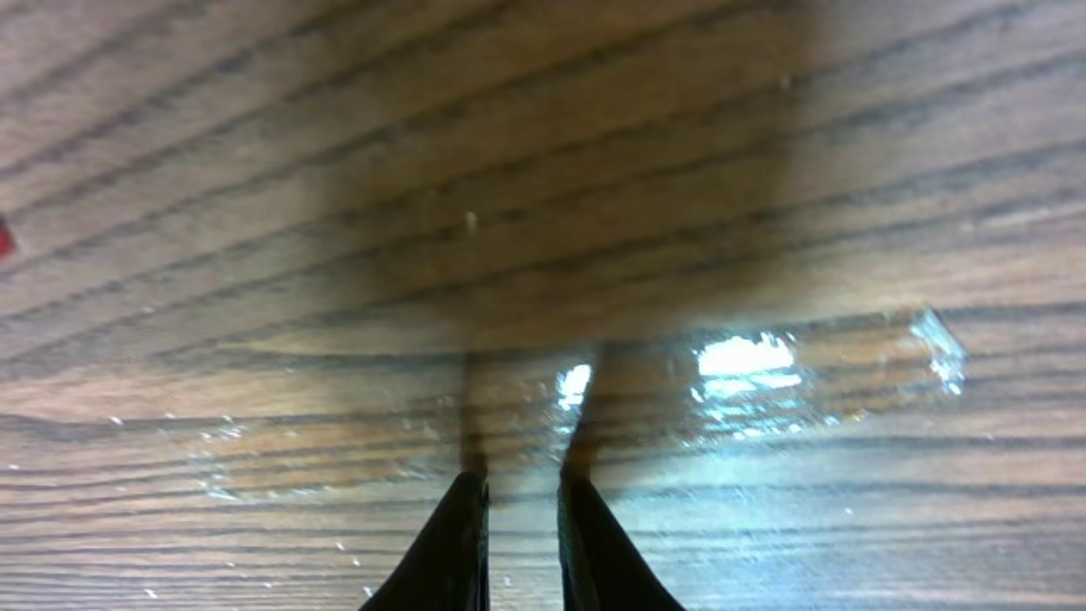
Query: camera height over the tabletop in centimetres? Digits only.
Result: 6.8
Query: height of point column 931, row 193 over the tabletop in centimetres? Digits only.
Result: 0.0
